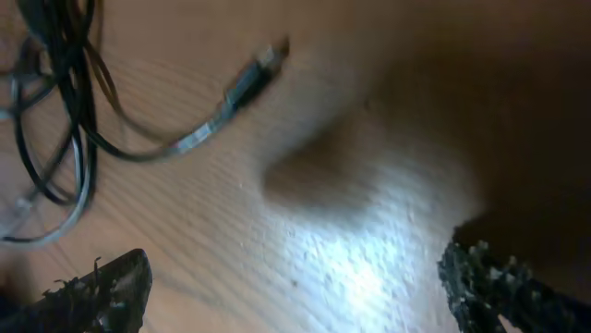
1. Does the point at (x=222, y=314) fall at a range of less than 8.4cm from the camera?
no
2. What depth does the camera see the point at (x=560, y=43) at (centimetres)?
about 7.2cm
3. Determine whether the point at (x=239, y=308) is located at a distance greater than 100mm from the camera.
yes
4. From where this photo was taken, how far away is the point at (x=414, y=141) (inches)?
about 3.6in
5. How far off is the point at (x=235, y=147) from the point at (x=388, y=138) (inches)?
about 2.5in
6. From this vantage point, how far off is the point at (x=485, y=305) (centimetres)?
about 7.9cm
